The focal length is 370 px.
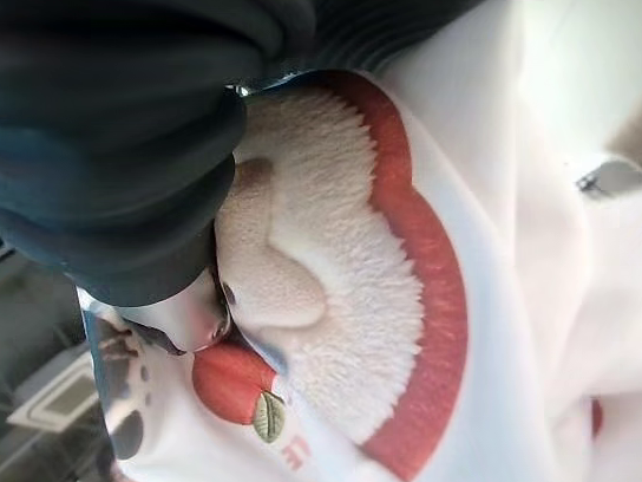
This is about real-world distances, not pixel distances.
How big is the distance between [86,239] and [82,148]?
2.1 cm

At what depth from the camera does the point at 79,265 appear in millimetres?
81

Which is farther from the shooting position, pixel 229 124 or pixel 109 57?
pixel 229 124

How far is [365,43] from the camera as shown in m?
0.083

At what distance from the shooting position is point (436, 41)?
0.083 meters

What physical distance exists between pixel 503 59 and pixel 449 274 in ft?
0.150

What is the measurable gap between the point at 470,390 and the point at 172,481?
0.111 metres

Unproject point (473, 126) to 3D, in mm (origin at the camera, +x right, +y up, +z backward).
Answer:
(33, 25, -86)

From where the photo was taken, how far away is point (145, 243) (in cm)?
7.4

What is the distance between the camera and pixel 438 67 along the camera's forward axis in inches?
3.31

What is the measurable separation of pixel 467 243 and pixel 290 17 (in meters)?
0.058

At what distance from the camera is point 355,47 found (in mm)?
84

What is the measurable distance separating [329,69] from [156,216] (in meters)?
0.051

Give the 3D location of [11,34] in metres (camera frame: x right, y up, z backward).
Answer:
(-0.038, 0.025, -0.045)

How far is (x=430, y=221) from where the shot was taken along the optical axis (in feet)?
0.282

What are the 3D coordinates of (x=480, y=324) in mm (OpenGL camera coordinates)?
(38, -20, -90)

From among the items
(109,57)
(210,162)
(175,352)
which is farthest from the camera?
(175,352)

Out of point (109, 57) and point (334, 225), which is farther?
point (334, 225)

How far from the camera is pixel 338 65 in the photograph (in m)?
0.087

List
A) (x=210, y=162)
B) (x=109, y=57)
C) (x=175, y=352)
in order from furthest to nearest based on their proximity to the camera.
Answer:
(x=175, y=352)
(x=210, y=162)
(x=109, y=57)

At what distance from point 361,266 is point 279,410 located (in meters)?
0.061

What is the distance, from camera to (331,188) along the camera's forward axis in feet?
0.282

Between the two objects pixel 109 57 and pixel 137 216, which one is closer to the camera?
pixel 109 57
